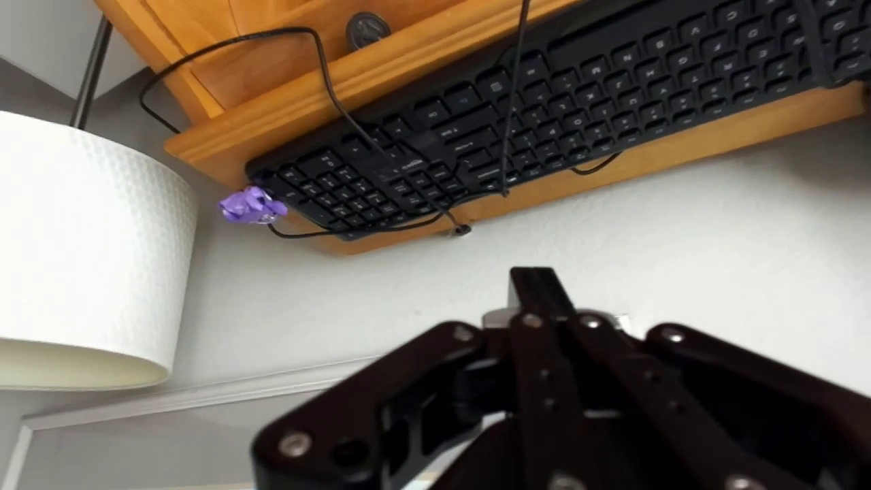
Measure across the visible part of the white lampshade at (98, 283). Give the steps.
True size: about 30.5 cm
Edges: (98, 136), (98, 390)
Size in the image = 390 - 136 = 254 px
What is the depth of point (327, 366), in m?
0.578
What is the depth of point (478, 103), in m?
0.332
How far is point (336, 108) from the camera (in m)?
0.354
